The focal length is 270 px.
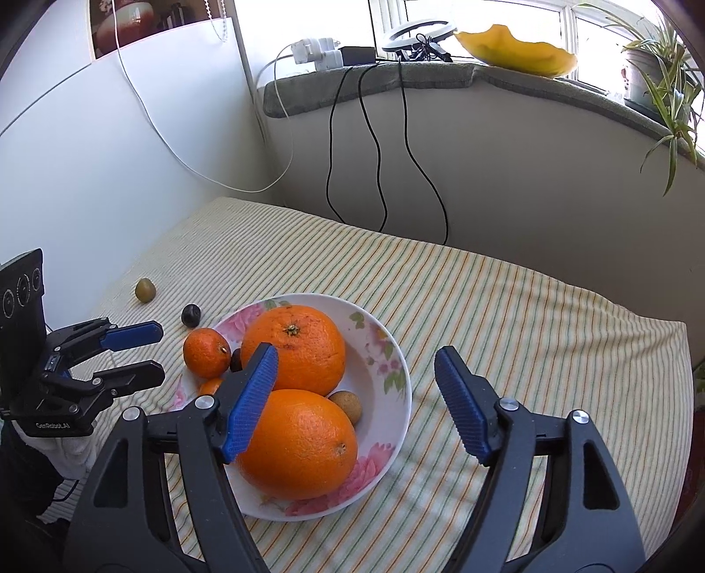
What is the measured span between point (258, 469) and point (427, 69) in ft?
1.46

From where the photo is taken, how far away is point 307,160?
1.627ft

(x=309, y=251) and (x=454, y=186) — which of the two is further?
(x=454, y=186)

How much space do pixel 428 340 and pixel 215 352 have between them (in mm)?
168

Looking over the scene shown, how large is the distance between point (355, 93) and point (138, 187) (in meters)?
0.41

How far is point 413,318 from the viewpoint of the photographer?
23.3cm

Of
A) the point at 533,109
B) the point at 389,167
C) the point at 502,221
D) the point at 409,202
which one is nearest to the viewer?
the point at 533,109

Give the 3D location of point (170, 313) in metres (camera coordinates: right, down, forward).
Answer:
(-0.231, 0.043, 0.284)

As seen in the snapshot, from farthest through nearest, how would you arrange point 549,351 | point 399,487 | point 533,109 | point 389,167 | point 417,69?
1. point 389,167
2. point 417,69
3. point 533,109
4. point 549,351
5. point 399,487

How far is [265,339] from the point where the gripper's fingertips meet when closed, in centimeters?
6.6

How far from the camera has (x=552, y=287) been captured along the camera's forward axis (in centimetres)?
21.9

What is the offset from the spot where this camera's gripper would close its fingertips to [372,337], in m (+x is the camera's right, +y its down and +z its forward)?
(0.013, 0.006, 0.065)

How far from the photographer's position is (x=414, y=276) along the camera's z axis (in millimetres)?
267

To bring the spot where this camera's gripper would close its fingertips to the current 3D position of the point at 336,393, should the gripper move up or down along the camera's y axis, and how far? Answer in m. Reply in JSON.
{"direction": "down", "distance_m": 0.040}

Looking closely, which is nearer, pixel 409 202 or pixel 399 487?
pixel 399 487

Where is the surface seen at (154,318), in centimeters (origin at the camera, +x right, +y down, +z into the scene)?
(-25.8, 5.0, 28.0)

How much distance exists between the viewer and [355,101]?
36.1 centimetres

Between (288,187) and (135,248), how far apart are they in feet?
1.19

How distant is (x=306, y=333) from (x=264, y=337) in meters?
0.03

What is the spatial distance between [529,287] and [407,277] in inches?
4.99

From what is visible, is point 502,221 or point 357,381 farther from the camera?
point 502,221

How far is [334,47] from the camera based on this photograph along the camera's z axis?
14.24 inches

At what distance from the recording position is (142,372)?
0.12 m

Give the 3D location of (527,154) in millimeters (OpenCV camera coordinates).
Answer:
(234, -168, 282)

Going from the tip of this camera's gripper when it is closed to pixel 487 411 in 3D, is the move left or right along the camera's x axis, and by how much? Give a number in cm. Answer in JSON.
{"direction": "right", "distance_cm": 4.0}

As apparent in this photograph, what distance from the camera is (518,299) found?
8.80 inches

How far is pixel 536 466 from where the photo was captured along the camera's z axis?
0.399 ft
